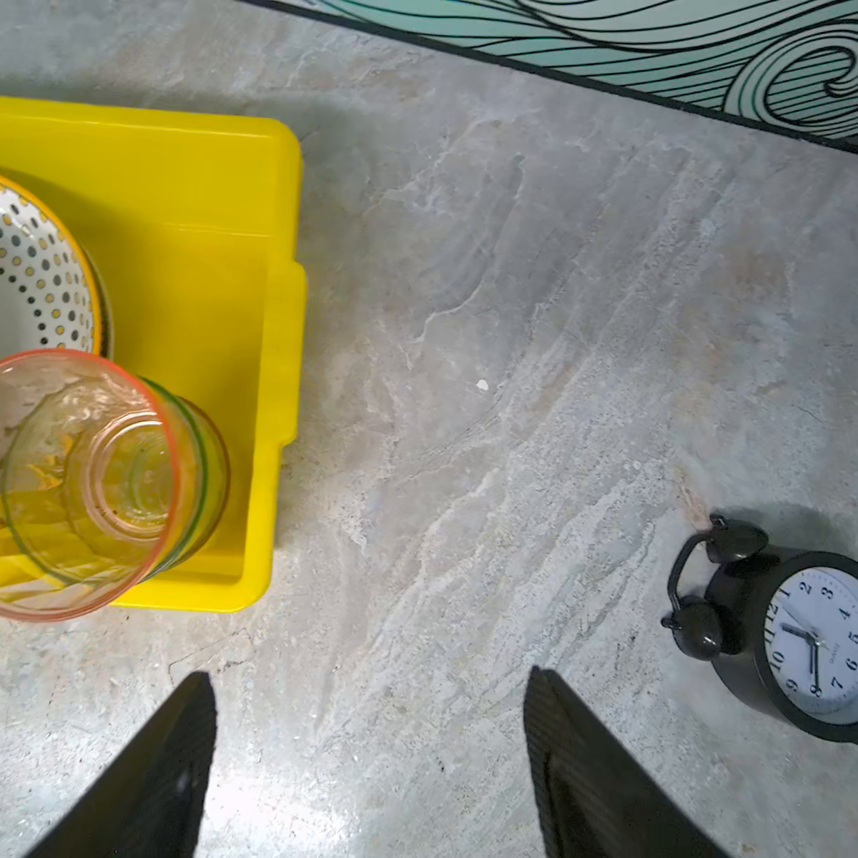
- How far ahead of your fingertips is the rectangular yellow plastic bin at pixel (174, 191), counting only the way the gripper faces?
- Approx. 27.6 cm
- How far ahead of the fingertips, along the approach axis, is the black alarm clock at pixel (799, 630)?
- Approx. 15.3 cm
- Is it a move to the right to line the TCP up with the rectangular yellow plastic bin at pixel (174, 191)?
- No
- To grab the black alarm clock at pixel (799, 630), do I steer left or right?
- Right
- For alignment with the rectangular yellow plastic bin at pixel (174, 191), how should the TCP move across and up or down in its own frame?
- 11.9 cm left, 7.2 cm up
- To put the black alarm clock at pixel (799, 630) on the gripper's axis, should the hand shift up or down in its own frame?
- Down
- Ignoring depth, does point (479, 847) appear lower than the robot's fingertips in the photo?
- Yes
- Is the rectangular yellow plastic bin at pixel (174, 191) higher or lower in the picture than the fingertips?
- Higher
